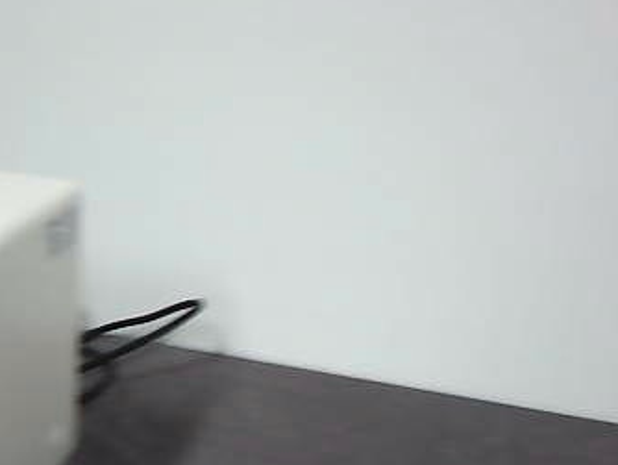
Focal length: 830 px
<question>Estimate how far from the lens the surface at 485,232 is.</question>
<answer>0.696 meters</answer>
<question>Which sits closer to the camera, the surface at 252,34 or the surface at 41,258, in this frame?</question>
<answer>the surface at 41,258</answer>
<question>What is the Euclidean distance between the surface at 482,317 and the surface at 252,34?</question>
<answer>0.300 meters</answer>
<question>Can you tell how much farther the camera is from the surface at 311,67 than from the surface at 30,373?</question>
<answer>0.245 meters</answer>
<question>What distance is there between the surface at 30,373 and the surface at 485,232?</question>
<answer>0.399 meters</answer>
